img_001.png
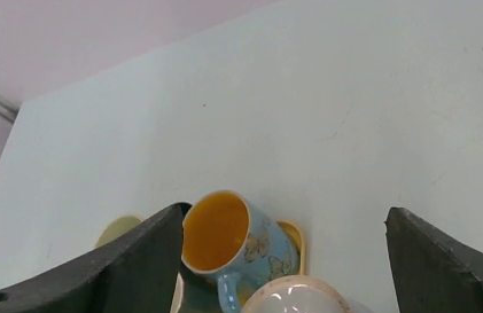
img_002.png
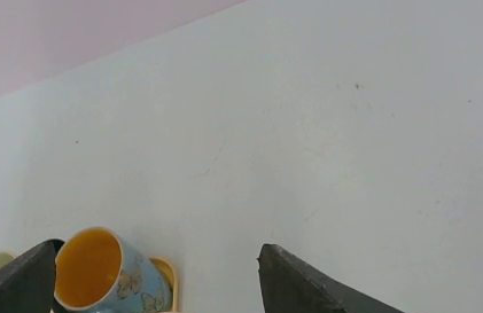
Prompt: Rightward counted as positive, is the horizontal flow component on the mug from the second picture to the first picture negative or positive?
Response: Positive.

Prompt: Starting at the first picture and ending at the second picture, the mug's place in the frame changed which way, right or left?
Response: Left.

